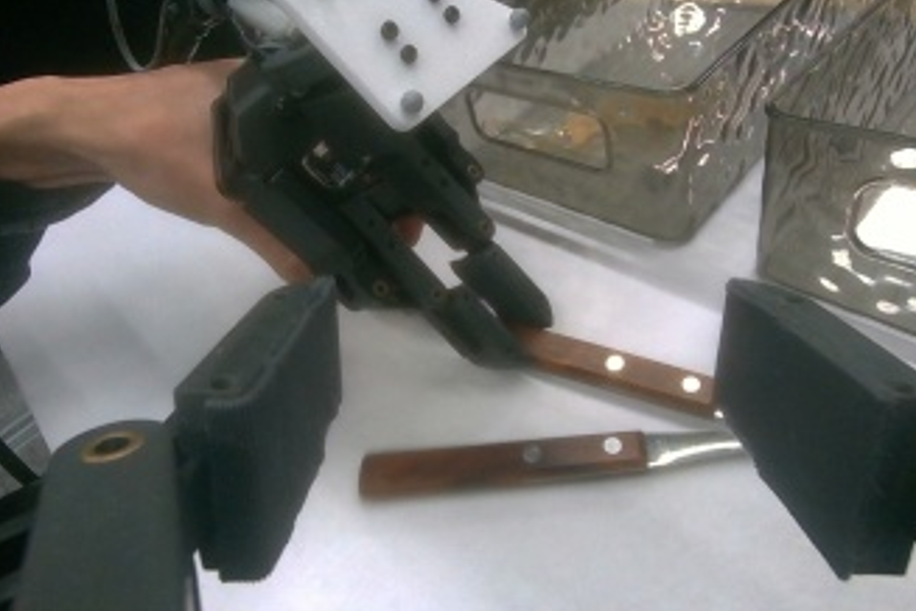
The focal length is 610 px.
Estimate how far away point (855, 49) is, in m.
0.241
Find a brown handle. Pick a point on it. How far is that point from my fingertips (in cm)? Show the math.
Where the fingertips would meet: pixel (520, 310), depth ≈ 11.2 cm
Brown handle: pixel (410, 472), depth ≈ 20.8 cm
Forward = object depth - fingertip depth = 20.8 - 11.2 = 9.6 cm
Right of the fingertips ≈ -3.0 cm
Down from the fingertips ≈ 6.1 cm
Distance = √(forward² + right² + down²) = √(9.6² + (-3.0)² + 6.1²) = 11.8 cm
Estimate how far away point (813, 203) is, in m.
0.210
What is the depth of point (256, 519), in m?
0.069
